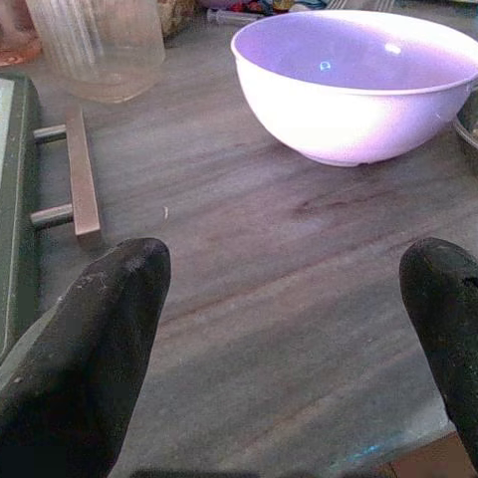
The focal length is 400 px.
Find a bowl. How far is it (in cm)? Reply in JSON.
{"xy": [379, 65], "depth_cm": 27.1}
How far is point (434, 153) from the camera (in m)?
0.255
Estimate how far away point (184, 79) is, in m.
0.347
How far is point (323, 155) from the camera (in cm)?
22.5
